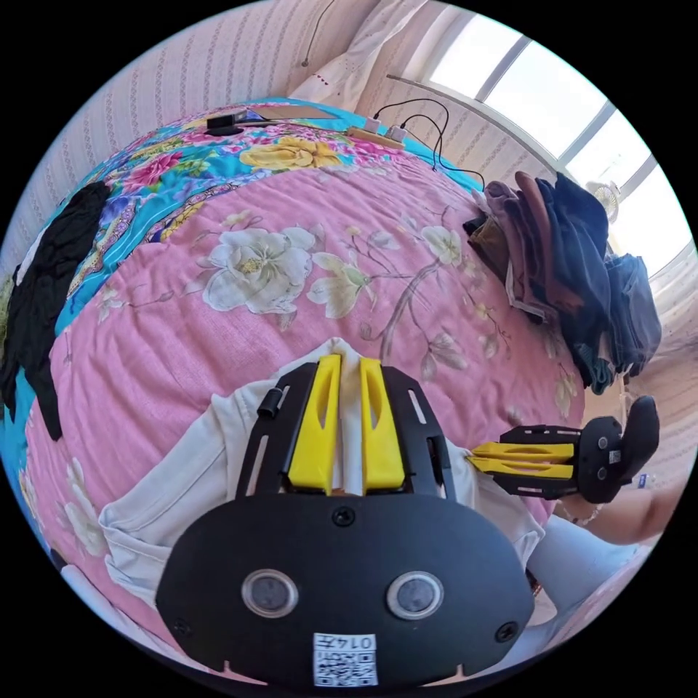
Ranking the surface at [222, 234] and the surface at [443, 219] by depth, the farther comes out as the surface at [443, 219].
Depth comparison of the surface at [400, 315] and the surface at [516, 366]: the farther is the surface at [516, 366].
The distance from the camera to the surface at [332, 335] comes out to 17.4 centimetres.
